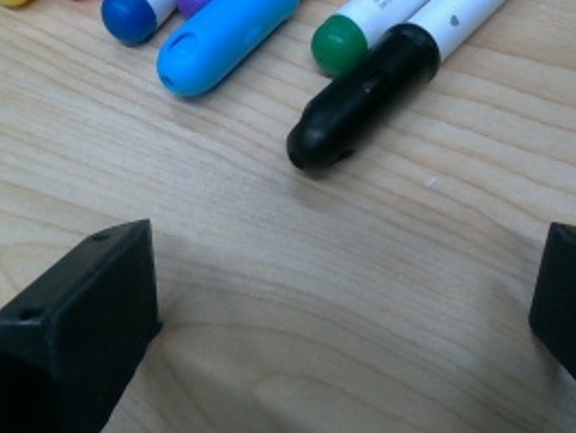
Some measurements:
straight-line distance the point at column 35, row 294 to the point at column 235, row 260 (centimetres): 4.9
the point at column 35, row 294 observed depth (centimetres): 6.4
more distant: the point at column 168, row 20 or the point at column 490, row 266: point at column 168, row 20
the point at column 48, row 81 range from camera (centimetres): 13.6
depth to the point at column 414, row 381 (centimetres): 9.4
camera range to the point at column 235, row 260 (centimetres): 10.8
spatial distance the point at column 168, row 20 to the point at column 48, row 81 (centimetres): 3.9
